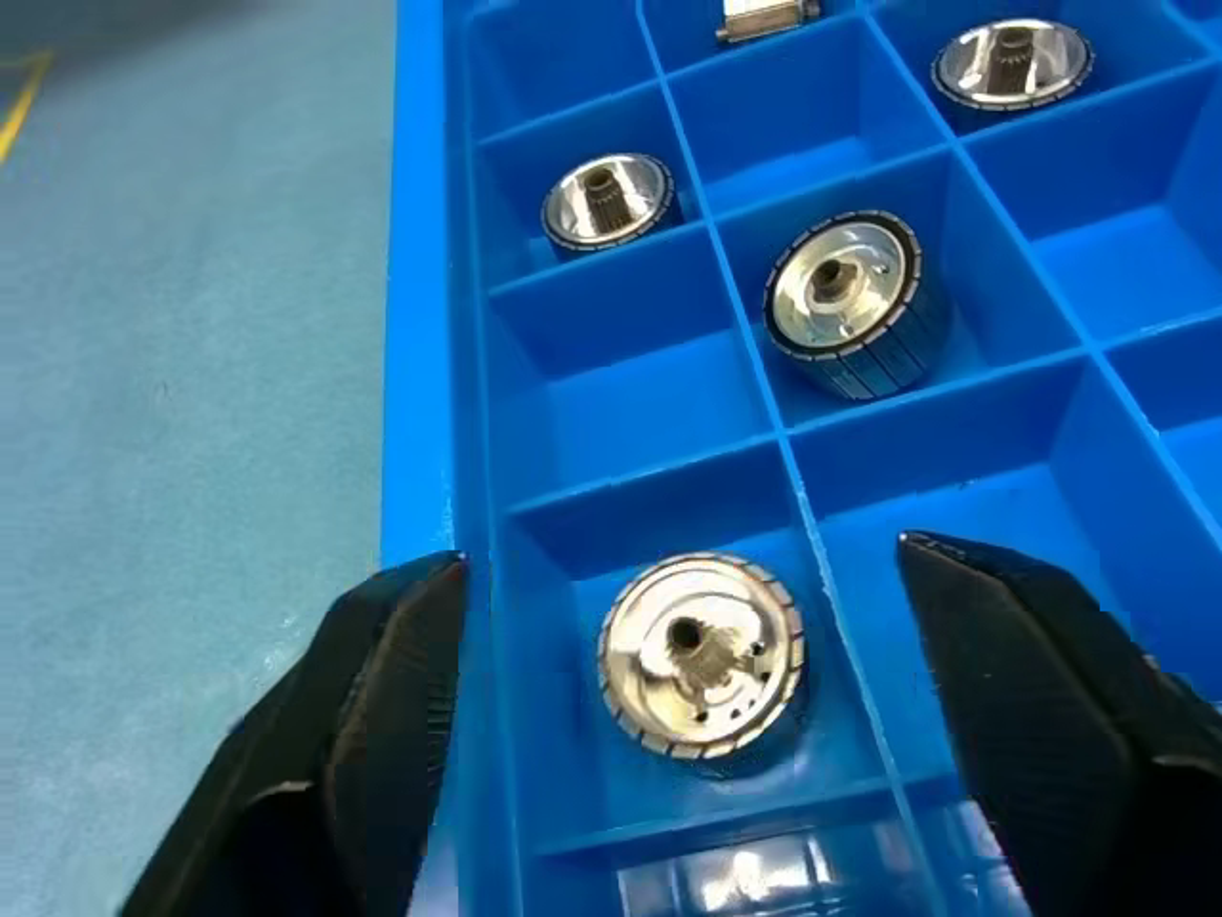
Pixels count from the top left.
(1) Quick check: the roller wider than 0.02 metres? Answer yes or no.
Solution: Yes
(2) Report the depth value at the roller. Roughly is fine. Reply in plain English.
Solution: Relative to the camera, the roller sits at a depth of 0.13 metres.
